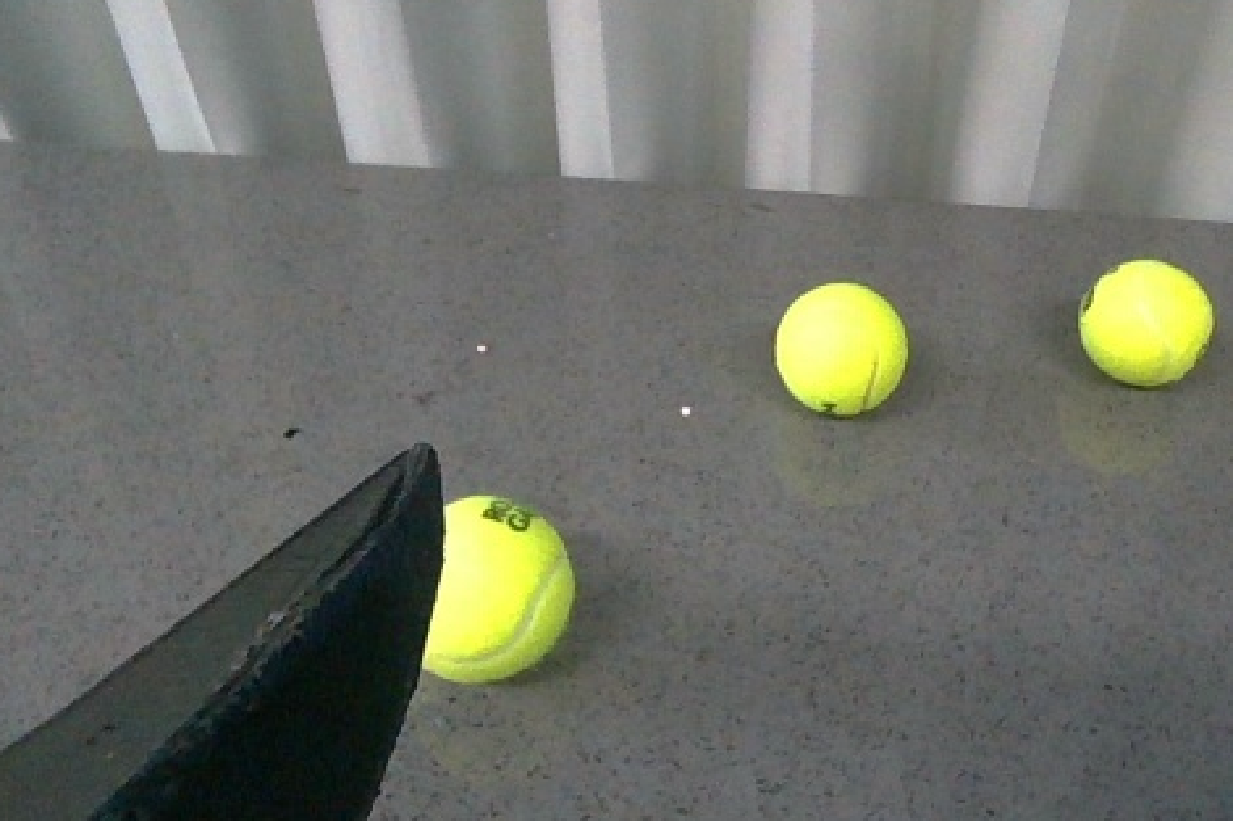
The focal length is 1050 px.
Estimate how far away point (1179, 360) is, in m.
0.542
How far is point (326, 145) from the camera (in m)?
0.781
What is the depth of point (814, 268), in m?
0.665
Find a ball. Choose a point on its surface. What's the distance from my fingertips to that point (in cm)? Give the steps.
Where the fingertips would meet: pixel (856, 490), depth: about 10.2 cm
Ball: pixel (507, 575), depth: about 36.9 cm
Forward = object depth - fingertip depth = 36.9 - 10.2 = 26.7 cm
Right of the fingertips: about -9.9 cm
Down from the fingertips: about 8.6 cm
Distance = sqrt(forward^2 + right^2 + down^2) = sqrt(26.7^2 + (-9.9)^2 + 8.6^2) = 29.7 cm
